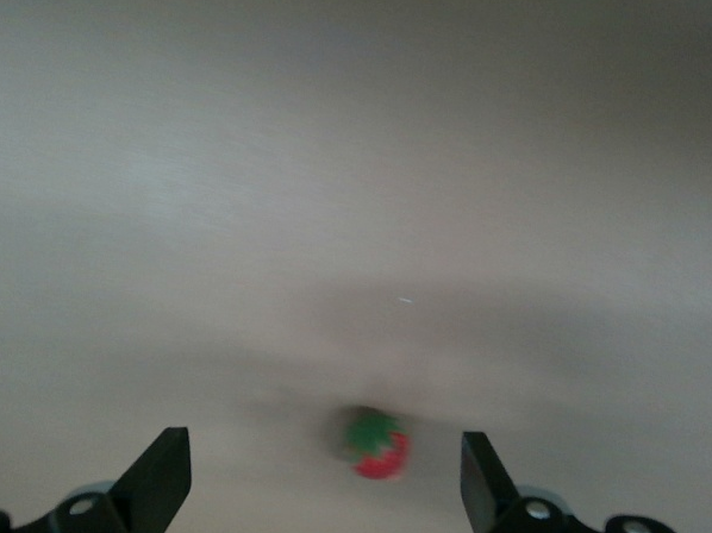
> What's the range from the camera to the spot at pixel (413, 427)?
~9.4 in
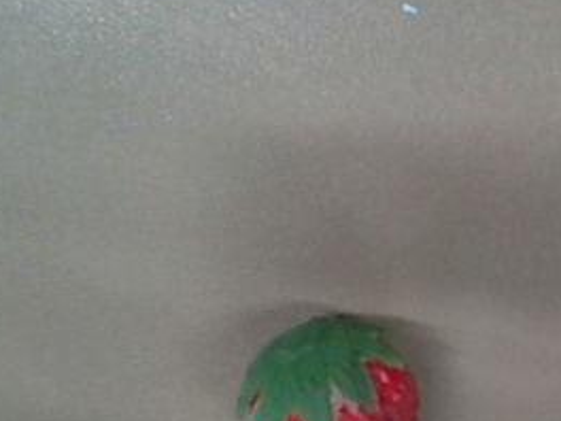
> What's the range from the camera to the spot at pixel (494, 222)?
~6.1 in
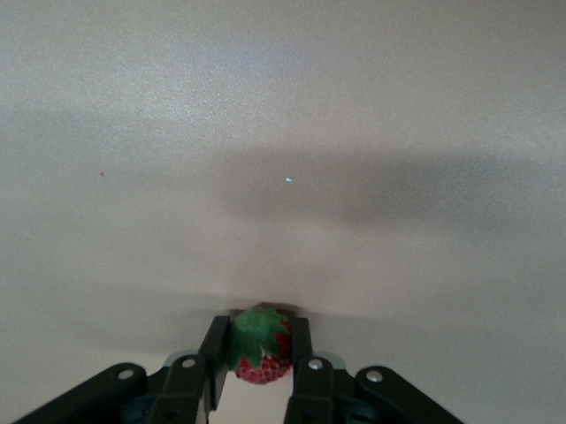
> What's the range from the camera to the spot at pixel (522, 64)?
~5.2 in
